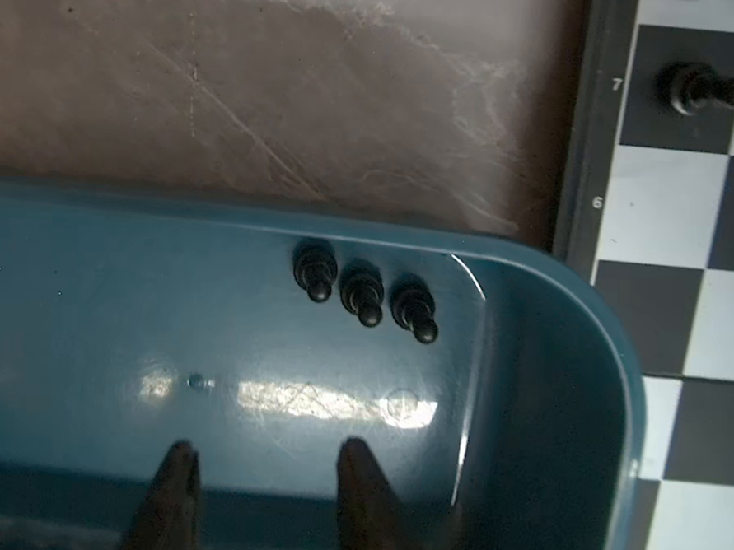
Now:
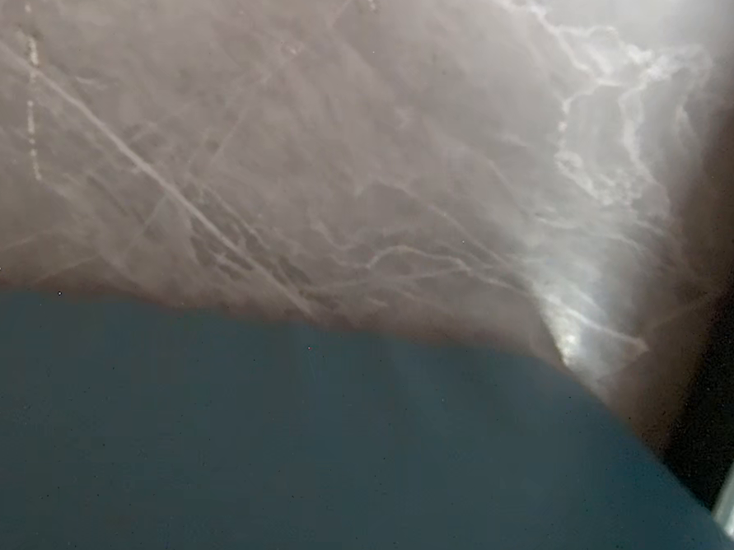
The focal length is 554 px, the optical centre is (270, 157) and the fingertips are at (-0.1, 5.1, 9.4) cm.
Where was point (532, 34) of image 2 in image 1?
[434, 57]
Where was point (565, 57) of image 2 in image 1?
[452, 68]
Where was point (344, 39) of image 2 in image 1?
[343, 63]
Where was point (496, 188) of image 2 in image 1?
[424, 137]
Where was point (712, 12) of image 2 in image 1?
[521, 44]
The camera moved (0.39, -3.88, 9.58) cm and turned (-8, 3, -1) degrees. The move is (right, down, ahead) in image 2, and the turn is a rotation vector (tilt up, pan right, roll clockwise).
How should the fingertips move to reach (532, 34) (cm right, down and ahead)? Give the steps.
Match in image 1: (434, 57)
Lens distortion: small
Corrected for the turn = (434, 57) rotated by (8, -3, 1) degrees = (410, -21)
Shift in x = 410 - 532 = -122 px
Pixels from centre = 410 - 270 = 140 px
Depth = (focal length * move right - pixels from centre * move ahead) / shift = (554 * 0.39 - 140 * 9.58) / (-122) = (216.06 - 1341.2) / (-122) = -1125.14 / (-122) = 9.2 cm
Right of the camera ~ 4.4 cm
Down from the camera ~ -1.9 cm
From the fingertips = (right, down, depth) - fingertips = (4.4, -1.9, 9.2) - (-0.1, 5.1, 9.4) = (4.5, -7.0, -0.2) cm
If I closed now, would that point be between the fingertips? no
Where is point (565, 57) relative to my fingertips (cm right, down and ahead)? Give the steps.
Match in image 1: (452, 68)
Lens distortion: small
Corrected for the turn = (452, 68) rotated by (8, -3, 1) degrees = (428, -9)
Shift in x = 428 - 565 = -137 px
Pixels from centre = 428 - 270 = 158 px
Depth = (focal length * move right - pixels from centre * move ahead) / shift = (554 * 0.39 - 158 * 9.58) / (-137) = (216.06 - 1513.64) / (-137) = -1297.58 / (-137) = 9.5 cm
Right of the camera = (x - centre x) * depth / focal length = (565 - 270) * 9.5 / 554 = 5.1 cm
Down from the camera = (y - centre y) * depth / focal length = (57 - 157) * 9.5 / 554 = -1.7 cm
From the fingertips = (right, down, depth) - fingertips = (5.1, -1.7, 9.5) - (-0.1, 5.1, 9.4) = (5.2, -6.8, 0.1) cm
If I closed now, would that point be between the fingertips? no
